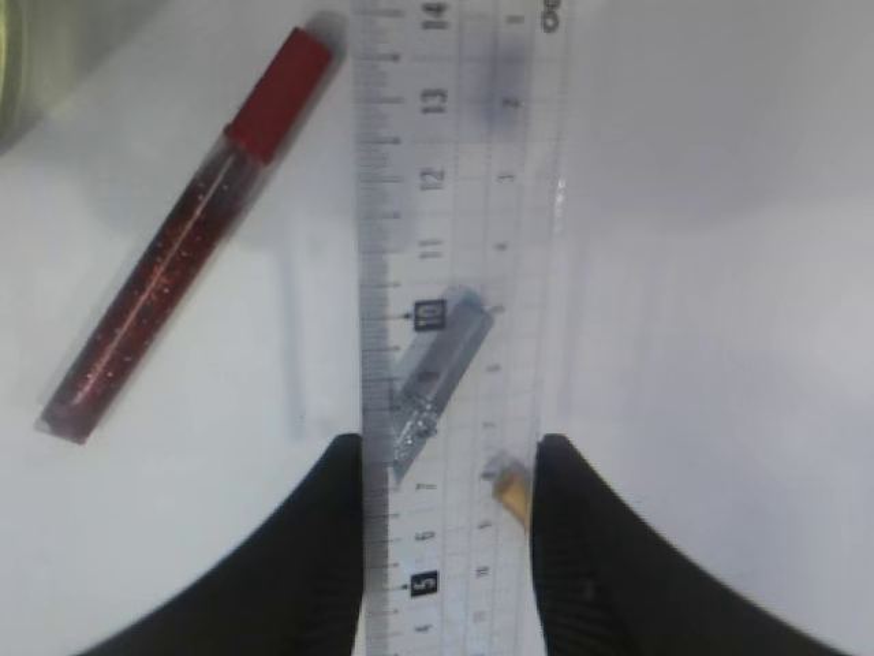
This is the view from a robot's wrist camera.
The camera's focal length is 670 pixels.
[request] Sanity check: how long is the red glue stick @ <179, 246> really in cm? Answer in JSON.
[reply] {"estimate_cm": 12.8}
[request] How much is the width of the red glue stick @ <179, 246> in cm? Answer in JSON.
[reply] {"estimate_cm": 1.4}
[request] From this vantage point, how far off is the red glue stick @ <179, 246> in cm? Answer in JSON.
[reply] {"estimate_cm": 17.5}
